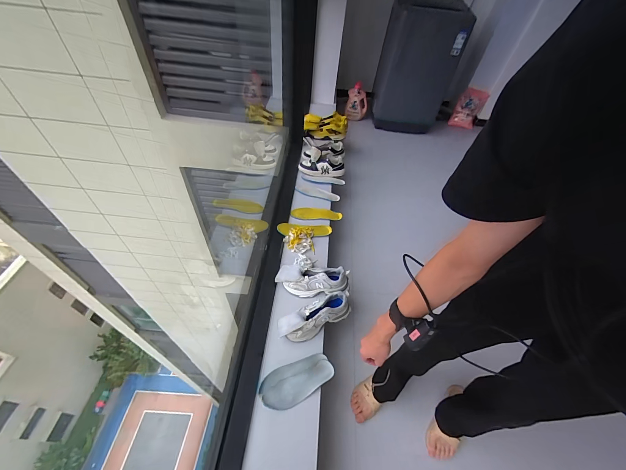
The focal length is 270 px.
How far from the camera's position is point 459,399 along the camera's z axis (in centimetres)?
104.3

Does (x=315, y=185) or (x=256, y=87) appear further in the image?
(x=256, y=87)

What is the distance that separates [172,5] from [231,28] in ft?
1.398

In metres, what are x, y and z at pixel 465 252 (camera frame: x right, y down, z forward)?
(0.226, 0.026, 0.399)

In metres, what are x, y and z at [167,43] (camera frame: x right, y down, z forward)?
(-1.120, -1.473, 2.072)

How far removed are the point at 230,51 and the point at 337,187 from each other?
1.425m

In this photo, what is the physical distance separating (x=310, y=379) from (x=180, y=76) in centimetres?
249.6

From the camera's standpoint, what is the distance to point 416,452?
3.764 ft

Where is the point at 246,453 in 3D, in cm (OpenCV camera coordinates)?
(-20.3, 66.7, 82.0)

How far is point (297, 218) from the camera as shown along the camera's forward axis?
1405mm

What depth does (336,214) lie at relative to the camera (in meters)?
1.422

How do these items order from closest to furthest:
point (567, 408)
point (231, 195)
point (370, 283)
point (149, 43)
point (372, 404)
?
point (567, 408) < point (372, 404) < point (231, 195) < point (370, 283) < point (149, 43)

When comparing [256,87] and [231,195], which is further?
[256,87]

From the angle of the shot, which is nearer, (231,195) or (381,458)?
(381,458)

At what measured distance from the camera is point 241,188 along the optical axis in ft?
4.879

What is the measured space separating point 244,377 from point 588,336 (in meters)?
0.903

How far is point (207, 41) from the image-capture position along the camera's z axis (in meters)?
2.019

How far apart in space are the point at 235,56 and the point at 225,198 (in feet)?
4.351

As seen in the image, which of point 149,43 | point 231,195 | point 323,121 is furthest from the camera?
point 149,43

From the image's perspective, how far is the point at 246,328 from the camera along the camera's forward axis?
106.8cm

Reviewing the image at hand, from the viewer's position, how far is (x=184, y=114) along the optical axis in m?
2.450

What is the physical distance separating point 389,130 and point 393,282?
1.384 meters

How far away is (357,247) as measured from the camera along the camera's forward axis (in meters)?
1.657
